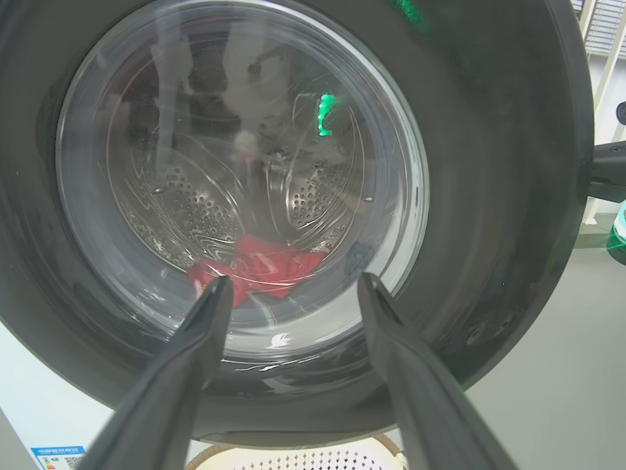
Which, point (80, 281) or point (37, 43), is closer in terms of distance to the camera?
point (37, 43)

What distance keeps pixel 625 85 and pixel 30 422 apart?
2.064m

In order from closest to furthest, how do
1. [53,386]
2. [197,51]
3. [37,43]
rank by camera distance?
[37,43], [197,51], [53,386]

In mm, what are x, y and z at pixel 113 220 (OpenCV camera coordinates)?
(-201, -14, 314)

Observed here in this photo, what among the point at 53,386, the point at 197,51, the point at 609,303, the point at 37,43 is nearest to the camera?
the point at 37,43

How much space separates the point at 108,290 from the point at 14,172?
5.25 inches

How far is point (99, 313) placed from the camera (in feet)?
1.001

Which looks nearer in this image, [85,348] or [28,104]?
[28,104]

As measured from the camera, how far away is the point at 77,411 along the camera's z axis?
36.2 cm

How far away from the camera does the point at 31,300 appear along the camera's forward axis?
270 mm

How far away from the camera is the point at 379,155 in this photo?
0.310 meters

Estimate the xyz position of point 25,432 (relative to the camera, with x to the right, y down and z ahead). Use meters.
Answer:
(-0.348, 0.240, 0.363)

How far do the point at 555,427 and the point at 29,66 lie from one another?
907 millimetres

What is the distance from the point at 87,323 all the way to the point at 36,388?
5.16 inches

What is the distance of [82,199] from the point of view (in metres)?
0.286

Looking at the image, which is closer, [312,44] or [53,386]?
[312,44]

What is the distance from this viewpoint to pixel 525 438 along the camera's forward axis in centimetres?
57.6

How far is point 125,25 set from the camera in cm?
23.4

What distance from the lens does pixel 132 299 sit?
329 mm

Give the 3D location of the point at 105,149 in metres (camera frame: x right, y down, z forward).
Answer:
(-0.191, -0.079, 0.285)

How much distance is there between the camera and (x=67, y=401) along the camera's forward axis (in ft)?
1.159

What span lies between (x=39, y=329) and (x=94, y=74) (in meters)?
0.232

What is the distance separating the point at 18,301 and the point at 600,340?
1.173m
